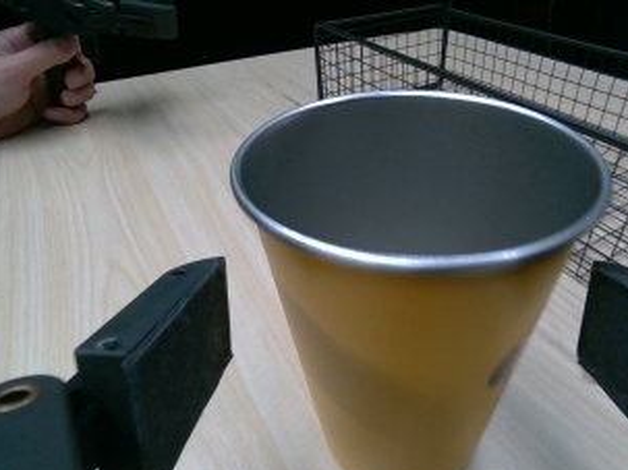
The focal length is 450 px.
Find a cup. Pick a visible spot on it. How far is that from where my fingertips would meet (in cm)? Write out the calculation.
Where the fingertips would meet: pixel (395, 274), depth ≈ 11.2 cm
Cup: pixel (423, 195), depth ≈ 15.1 cm
Forward = object depth − fingertip depth = 15.1 − 11.2 = 3.9 cm
Right of the fingertips ≈ 1.3 cm
Down from the fingertips ≈ -2.4 cm
Straight-line distance = √(forward² + right² + down²) = √(3.9² + 1.3² + (-2.4)²) = 4.8 cm
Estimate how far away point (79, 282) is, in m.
0.24
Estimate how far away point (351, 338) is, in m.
0.09
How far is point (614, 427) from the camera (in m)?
0.17
